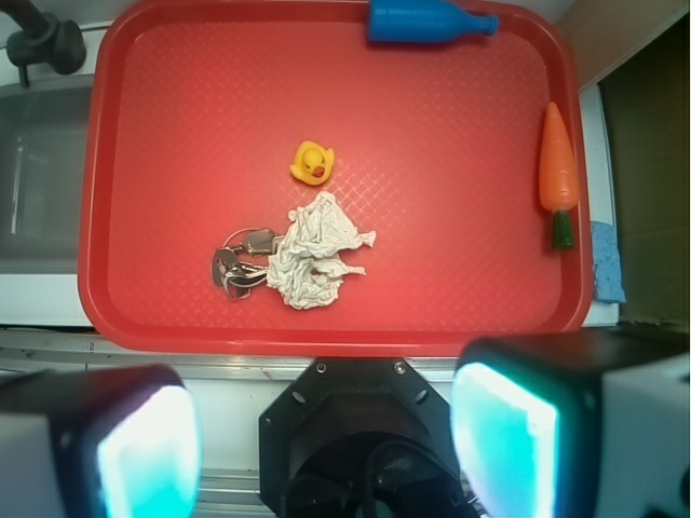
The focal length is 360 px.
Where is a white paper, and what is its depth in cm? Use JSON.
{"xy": [312, 249], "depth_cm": 24.4}
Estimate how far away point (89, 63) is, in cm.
29.2
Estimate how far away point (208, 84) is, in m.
0.29
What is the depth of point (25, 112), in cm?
28.6
